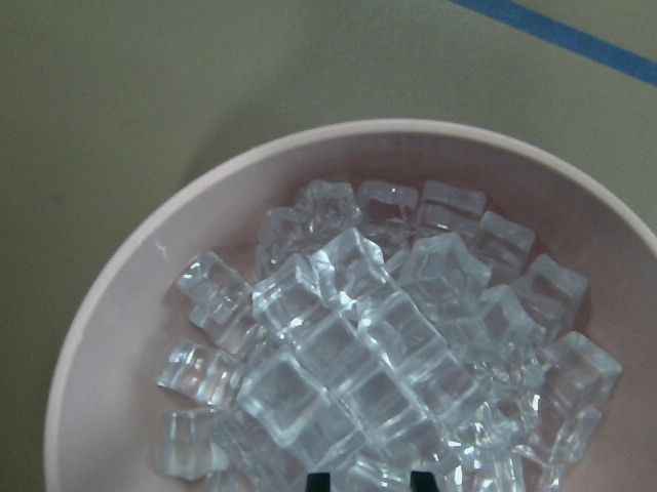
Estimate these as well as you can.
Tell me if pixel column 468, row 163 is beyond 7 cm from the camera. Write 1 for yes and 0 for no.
1
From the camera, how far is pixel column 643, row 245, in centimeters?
13.7 cm
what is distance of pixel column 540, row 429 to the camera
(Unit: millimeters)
186 mm
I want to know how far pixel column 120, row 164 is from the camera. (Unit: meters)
0.222 m
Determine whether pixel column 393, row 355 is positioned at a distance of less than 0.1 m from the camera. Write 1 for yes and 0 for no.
0
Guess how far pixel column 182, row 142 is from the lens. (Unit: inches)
8.7 in
